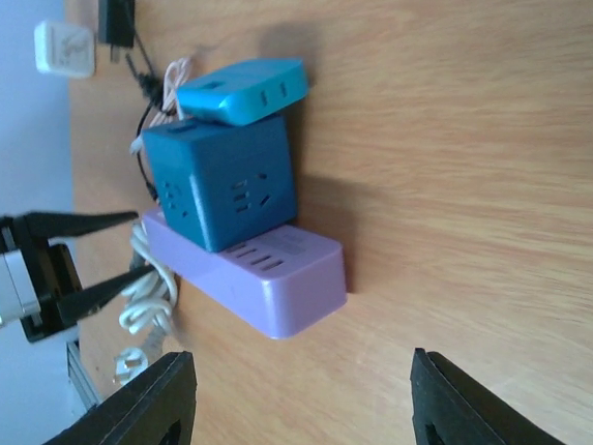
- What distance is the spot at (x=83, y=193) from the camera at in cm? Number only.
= 62.0
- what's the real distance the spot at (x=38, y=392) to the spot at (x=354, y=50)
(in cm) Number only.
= 88.1
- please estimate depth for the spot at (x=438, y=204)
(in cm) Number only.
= 17.0
